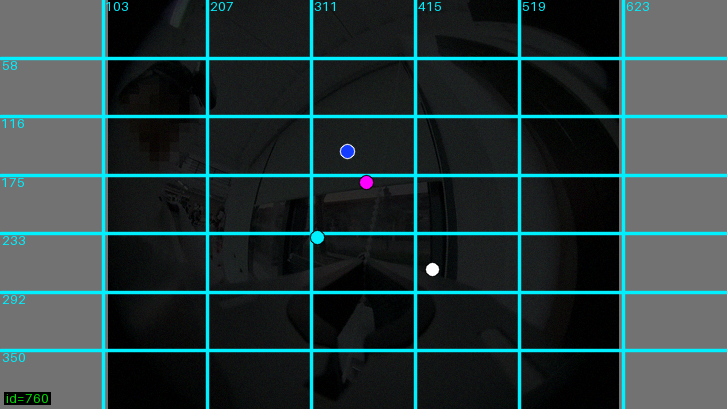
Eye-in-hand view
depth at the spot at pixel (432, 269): 325mm
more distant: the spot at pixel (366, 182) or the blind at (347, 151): the blind at (347, 151)
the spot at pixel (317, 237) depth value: 652mm
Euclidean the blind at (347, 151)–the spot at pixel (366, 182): 211mm
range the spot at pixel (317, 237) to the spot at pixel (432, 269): 589mm
